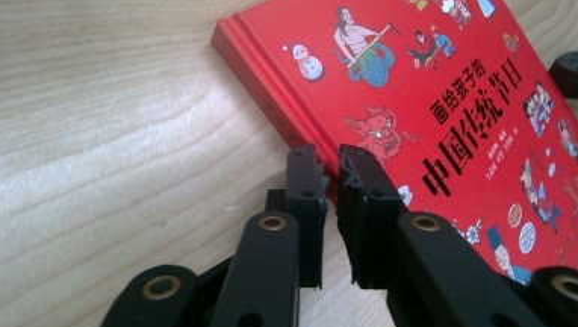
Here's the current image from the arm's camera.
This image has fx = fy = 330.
### Now determine: the spot at 292,230 or the spot at 498,191, which is farther from the camera?
the spot at 498,191

### From where this photo was taken, how far away is the spot at 336,286?
4.5 inches

### What's the depth of the spot at 96,123 in this frame?
3.6 inches

### Estimate, in the real 3D scene, the distance from the spot at 176,314 to the spot at 303,196.
1.4 inches

### Along the viewing direction, how far away is the spot at 176,314?
2.0 inches

### Estimate how far from the lens the spot at 46,174 is.
3.3 inches

### How far into the scene is the spot at 303,196, counting from the camera?
2.9 inches

